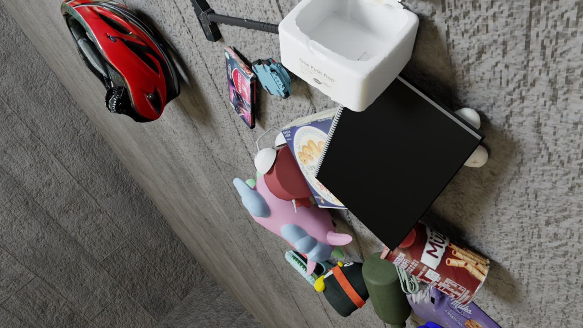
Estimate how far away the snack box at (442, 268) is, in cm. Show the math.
Endpoints: (385, 246), (474, 296)
True size ≈ 13.5 cm
Size in pixels = √((474 - 385)² + (296 - 246)²) = 102 px
Focal length ≈ 420 px
Depth = focal length × true size / size in pixels = 420 × 13.5 / 102 = 55.6 cm
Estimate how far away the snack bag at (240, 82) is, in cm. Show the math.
Endpoints: (226, 46), (252, 128)
True size ≈ 14.8 cm
Size in pixels = √((252 - 226)² + (128 - 46)²) = 86 px
Depth = focal length × true size / size in pixels = 420 × 14.8 / 86 = 72.3 cm
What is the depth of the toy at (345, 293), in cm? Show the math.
Endpoints: (323, 295), (362, 264)
True size ≈ 10.2 cm
Size in pixels = √((362 - 323)² + (295 - 264)²) = 50 px
Depth = focal length × true size / size in pixels = 420 × 10.2 / 50 = 85.7 cm
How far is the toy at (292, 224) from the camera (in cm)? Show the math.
Endpoints: (238, 178), (320, 262)
True size ≈ 21.1 cm
Size in pixels = √((320 - 238)² + (262 - 178)²) = 117 px
Depth = focal length × true size / size in pixels = 420 × 21.1 / 117 = 75.7 cm
